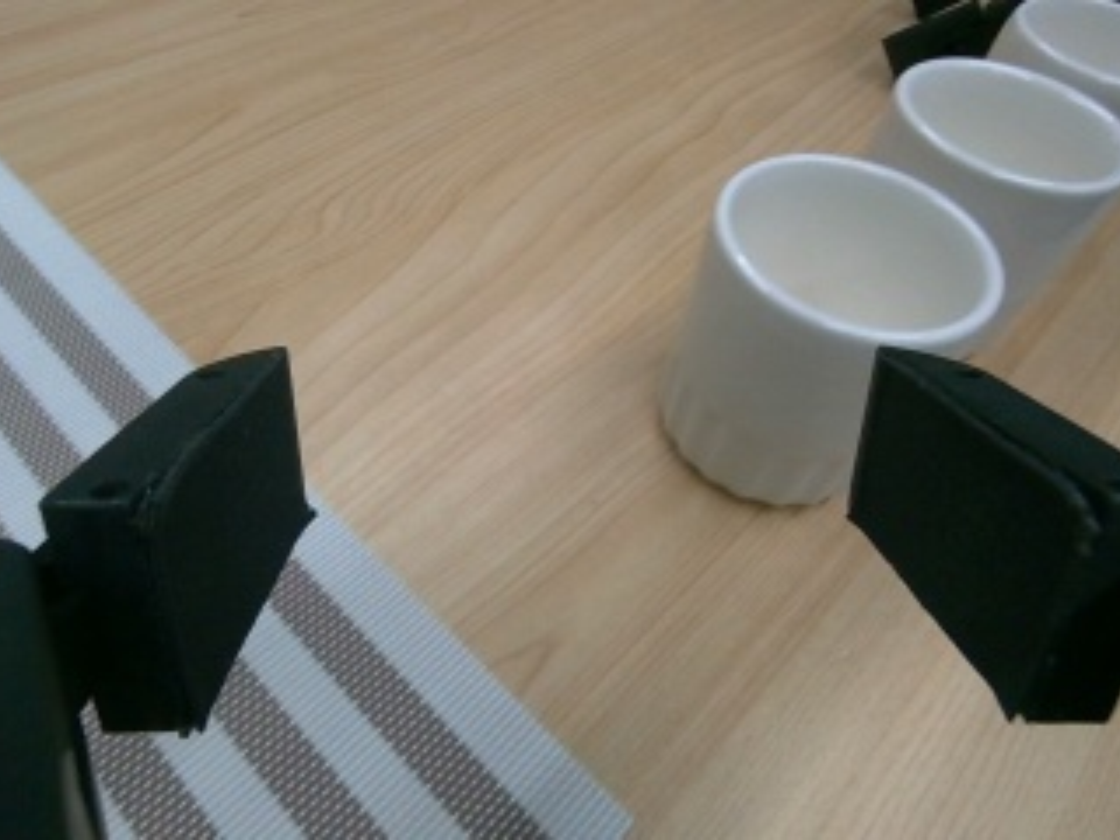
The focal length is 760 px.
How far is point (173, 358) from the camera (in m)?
0.215
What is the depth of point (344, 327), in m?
0.229
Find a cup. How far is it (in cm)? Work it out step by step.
Location: (848, 264)
Opposite edges: (782, 501), (883, 170)
Span in the image = √((883 − 782)² + (501 − 170)²) = 346 px
Real span ≈ 8.4 cm
Depth = focal length × real span / span in the image = 760 × 8.4 / 346 = 18.5 cm
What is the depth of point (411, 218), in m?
0.262
